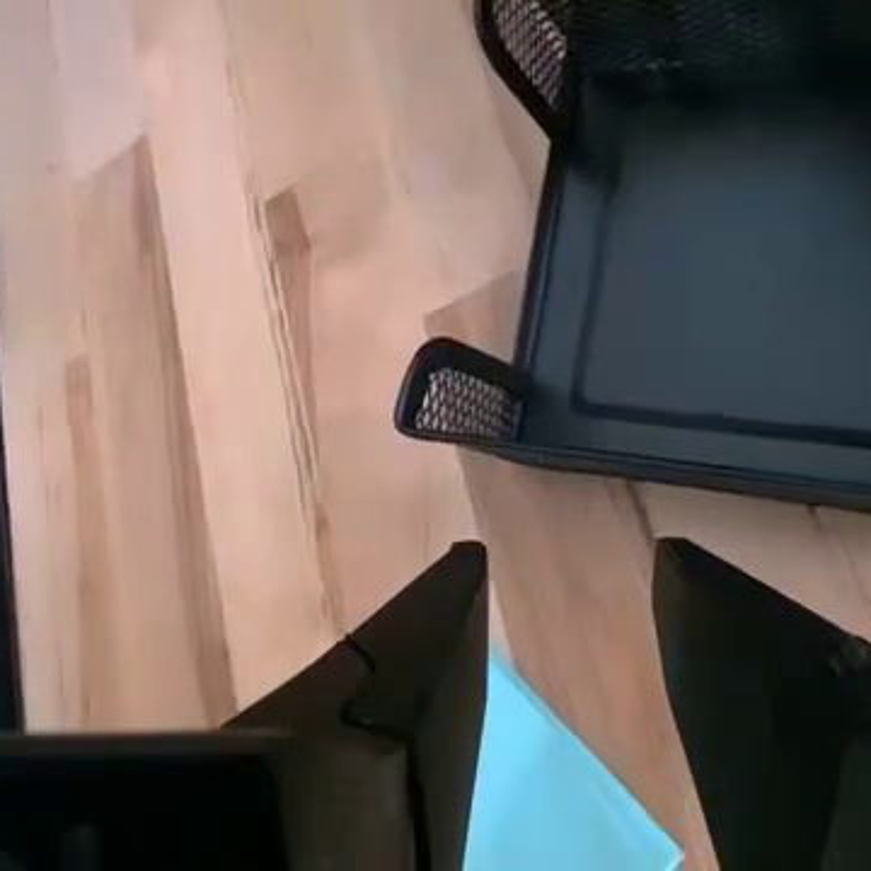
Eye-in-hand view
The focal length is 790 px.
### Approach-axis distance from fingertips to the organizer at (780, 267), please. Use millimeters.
Roughly 78 mm.

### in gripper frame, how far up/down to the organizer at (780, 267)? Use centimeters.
Go 3 cm up.

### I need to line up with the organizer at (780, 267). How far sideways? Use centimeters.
Probably 5 cm to the right.

